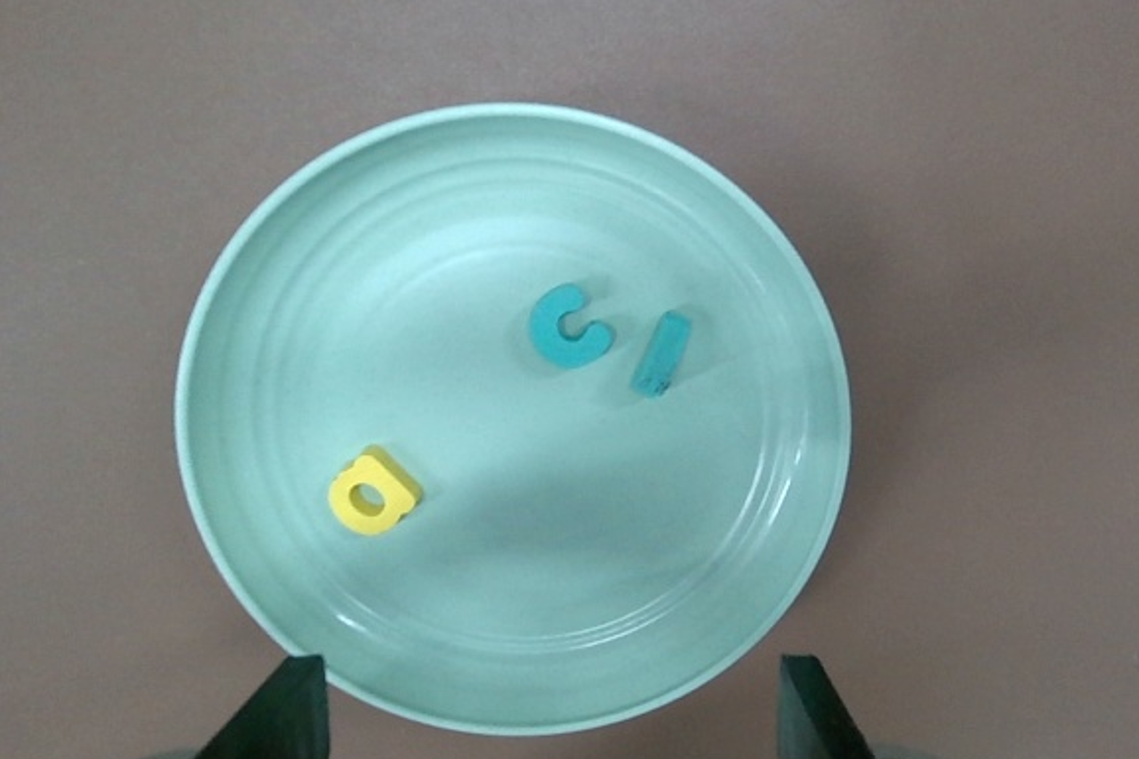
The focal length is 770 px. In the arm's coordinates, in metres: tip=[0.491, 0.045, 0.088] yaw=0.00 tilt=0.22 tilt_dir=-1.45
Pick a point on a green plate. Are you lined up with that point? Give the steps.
Green plate: pixel (603, 543)
Spot straight below the gripper: (563, 487)
Offset right in the picture ≈ 0.013 m
Offset up in the picture ≈ -0.021 m
Picture right, in the arm's axes = (cos(yaw), sin(yaw)) = (cos(0.00), sin(0.00)) = (1.000, 0.000)
Picture up, in the arm's axes = (-sin(yaw), cos(yaw)) = (0.000, 1.000)
Move = offset right × picture right + offset up × picture up = 0.013 × (1.000, 0.000) + (-0.021) × (0.000, 1.000) = (0.013, -0.021) m
Goal = tip + move = (0.491, 0.045) + (0.013, -0.021) = (0.504, 0.024) m
Distance to move = √(0.013² + (-0.021)²) = 0.025 m
Lined up (within 0.02 m)? 0.025 ≥ 0.02, so no
